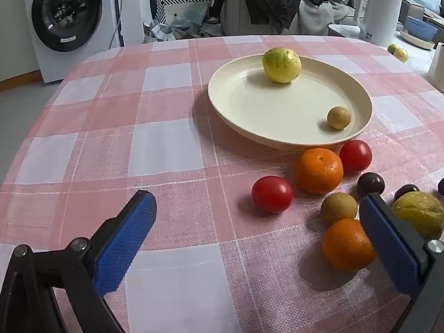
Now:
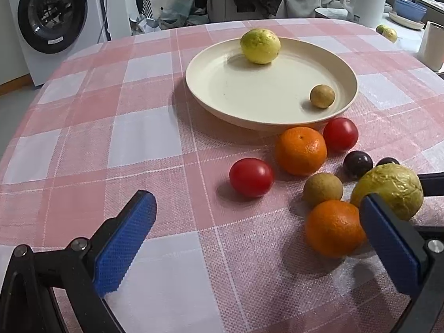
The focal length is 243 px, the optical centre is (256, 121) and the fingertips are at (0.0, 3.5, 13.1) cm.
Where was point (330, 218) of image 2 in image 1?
[346, 236]
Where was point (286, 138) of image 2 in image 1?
[306, 158]
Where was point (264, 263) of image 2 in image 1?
[282, 275]
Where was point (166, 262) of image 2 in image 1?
[185, 271]
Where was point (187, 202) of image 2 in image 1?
[209, 215]
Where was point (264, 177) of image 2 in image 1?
[285, 195]
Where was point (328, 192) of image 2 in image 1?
[344, 211]
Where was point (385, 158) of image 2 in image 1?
[405, 185]
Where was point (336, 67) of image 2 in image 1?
[352, 90]
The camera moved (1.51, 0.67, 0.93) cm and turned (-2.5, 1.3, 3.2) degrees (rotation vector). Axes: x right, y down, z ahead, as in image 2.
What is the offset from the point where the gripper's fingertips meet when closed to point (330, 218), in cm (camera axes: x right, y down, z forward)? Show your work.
Same point in image 1: (346, 236)
Lens distortion: too large to triangulate
Depth ≈ 13.1 cm
Right of the camera ≈ 4.4 cm
Down from the camera ≈ 5.8 cm
From the fingertips = (right, down, depth) - fingertips = (4.4, 5.8, 13.1) - (0.0, 3.5, 13.1) = (4.4, 2.3, 0.0) cm
Between the fingers? no
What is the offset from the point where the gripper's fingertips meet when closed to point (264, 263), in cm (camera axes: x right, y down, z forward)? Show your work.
Same point in image 1: (282, 275)
Lens distortion: too large to triangulate
Depth ≈ 13.9 cm
Right of the camera ≈ 0.5 cm
Down from the camera ≈ 9.3 cm
From the fingertips = (right, down, depth) - fingertips = (0.5, 9.3, 13.9) - (0.0, 3.5, 13.1) = (0.5, 5.8, 0.8) cm
Between the fingers? no
